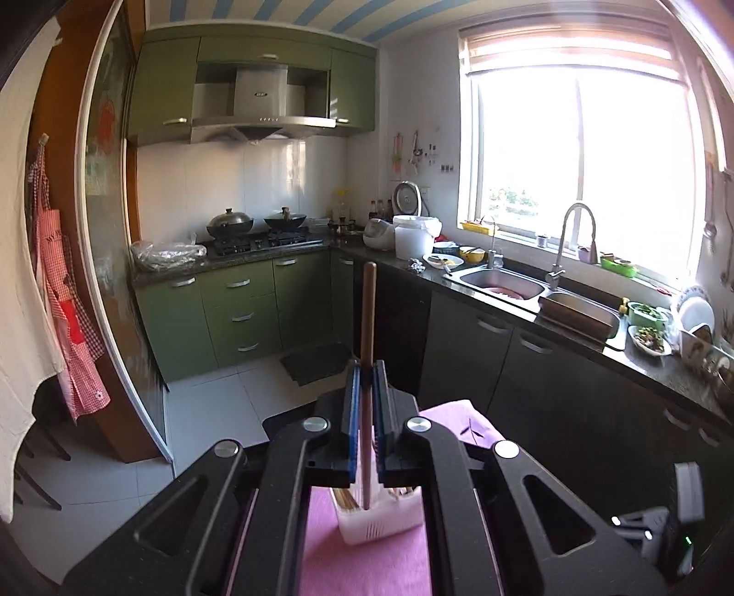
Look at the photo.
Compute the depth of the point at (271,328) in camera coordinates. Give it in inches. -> 70.7 inches
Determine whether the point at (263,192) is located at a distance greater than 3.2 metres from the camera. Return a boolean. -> false
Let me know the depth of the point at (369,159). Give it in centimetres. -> 201.7 centimetres
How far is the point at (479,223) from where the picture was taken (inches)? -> 59.2 inches
